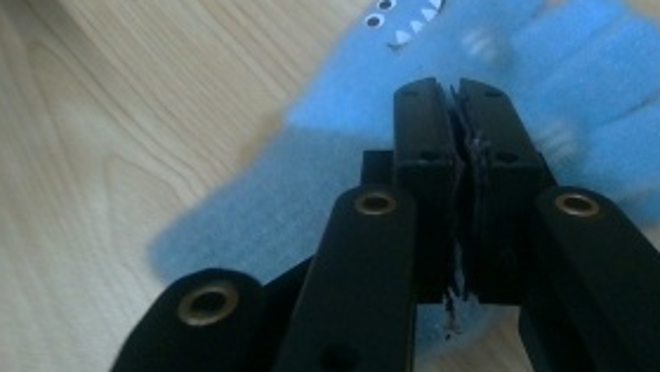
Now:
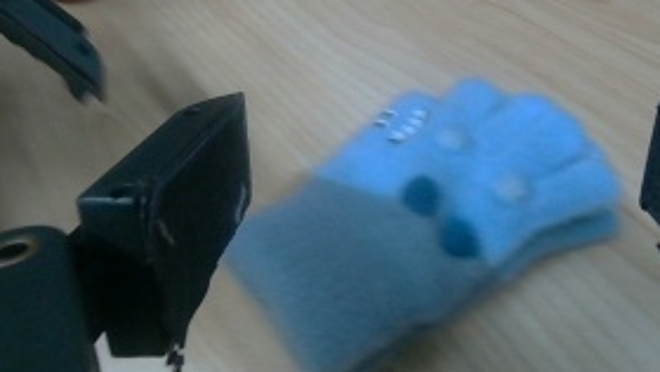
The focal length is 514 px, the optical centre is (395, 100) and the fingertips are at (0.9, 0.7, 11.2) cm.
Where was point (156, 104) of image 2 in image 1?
[101, 30]
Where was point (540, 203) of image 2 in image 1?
[599, 168]
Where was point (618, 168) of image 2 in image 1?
out of view
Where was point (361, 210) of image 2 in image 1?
[350, 171]
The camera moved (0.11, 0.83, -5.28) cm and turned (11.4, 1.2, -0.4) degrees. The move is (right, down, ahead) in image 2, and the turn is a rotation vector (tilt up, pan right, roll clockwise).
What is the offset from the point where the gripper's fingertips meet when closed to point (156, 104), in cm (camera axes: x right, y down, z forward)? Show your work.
In image 1: (101, 30)
Lens distortion: small
With the camera's turn undone = (101, 30) rotated by (-11.4, -1.2, 0.4) degrees = (89, 130)
Parallax in x = 89 - 156 = -67 px
Pixels from centre = 89 - 395 = -306 px
Depth = (focal length * move right - pixels from centre * move ahead) / parallax = (514 * 0.11 - (-306) * (-5.28)) / (-67) = (56.54 - 1615.68) / (-67) = -1559.14 / (-67) = 23.3 cm
Right of the camera = (x - centre x) * depth / focal length = (156 - 395) * 23.3 / 514 = -10.8 cm
Down from the camera = (y - centre y) * depth / focal length = (104 - 100) * 23.3 / 514 = 0.2 cm
From the fingertips = (right, down, depth) - fingertips = (-10.8, 0.2, 23.3) - (0.9, 0.7, 11.2) = (-11.7, -0.5, 12.1) cm
Between the fingers? no
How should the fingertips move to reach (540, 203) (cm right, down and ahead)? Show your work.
In image 1: (599, 168)
Lens distortion: small
With the camera's turn undone = (599, 168) rotated by (-11.4, -1.2, 0.4) degrees = (595, 277)
Parallax in y = 277 - 203 = 74 px
Pixels from centre = 277 - 100 = 177 px
Depth = (focal length * move down - pixels from centre * move ahead) / parallax = (514 * 0.83 - 177 * (-5.28)) / 74 = (426.62 - (-934.56)) / 74 = 1361.18 / 74 = 18.4 cm
Right of the camera = (x - centre x) * depth / focal length = (540 - 395) * 18.4 / 514 = 5.2 cm
Down from the camera = (y - centre y) * depth / focal length = (203 - 100) * 18.4 / 514 = 3.7 cm
From the fingertips = (right, down, depth) - fingertips = (5.2, 3.7, 18.4) - (0.9, 0.7, 11.2) = (4.3, 3.0, 7.2) cm
Between the fingers? no
